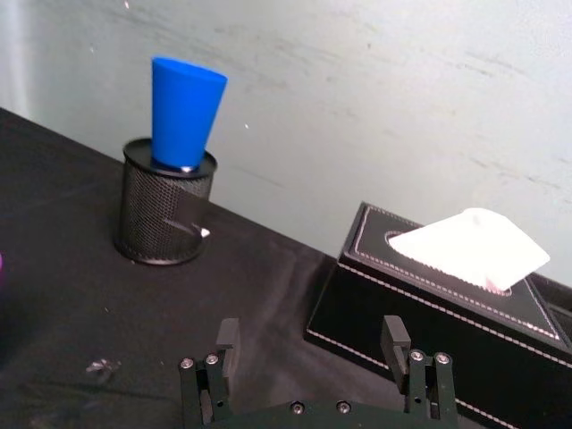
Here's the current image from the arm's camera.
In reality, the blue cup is 0.05 meters wide.
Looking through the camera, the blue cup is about 0.27 meters away.
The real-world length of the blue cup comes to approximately 0.09 meters.
